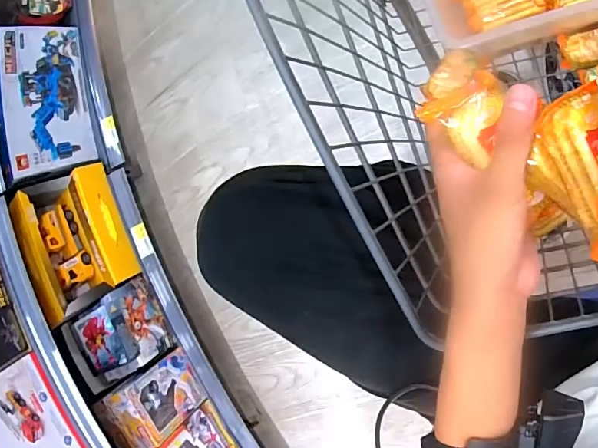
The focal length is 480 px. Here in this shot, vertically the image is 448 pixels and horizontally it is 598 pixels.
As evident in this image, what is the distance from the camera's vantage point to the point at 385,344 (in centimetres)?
39.0

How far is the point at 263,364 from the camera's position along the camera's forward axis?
4.415ft

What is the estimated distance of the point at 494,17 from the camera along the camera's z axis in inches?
18.15

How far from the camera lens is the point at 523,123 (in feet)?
0.75

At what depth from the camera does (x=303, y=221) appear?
39.9 cm

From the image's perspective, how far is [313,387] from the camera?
1271 mm

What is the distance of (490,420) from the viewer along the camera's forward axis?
0.813 feet
